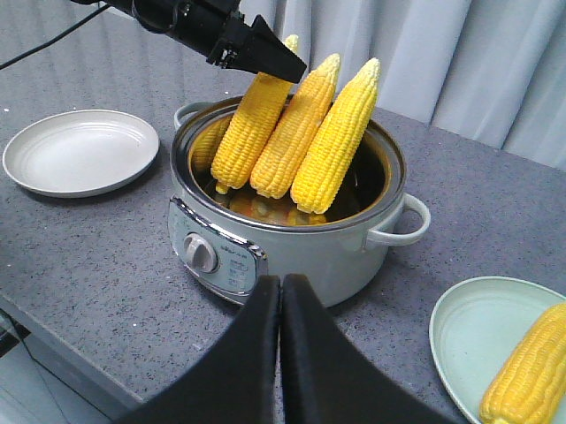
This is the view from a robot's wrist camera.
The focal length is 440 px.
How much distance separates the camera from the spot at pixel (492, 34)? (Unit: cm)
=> I'd estimate 66.4 cm.
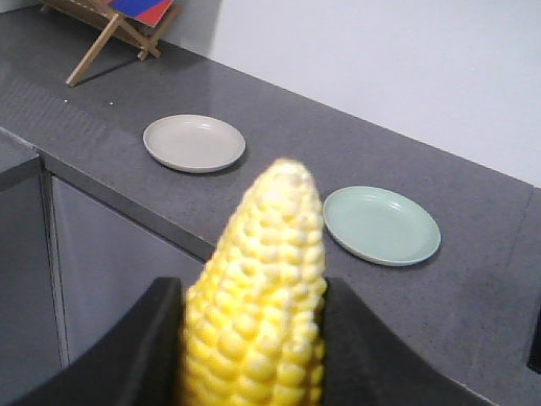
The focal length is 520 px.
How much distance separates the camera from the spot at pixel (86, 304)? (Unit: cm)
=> I'd estimate 110.8 cm.
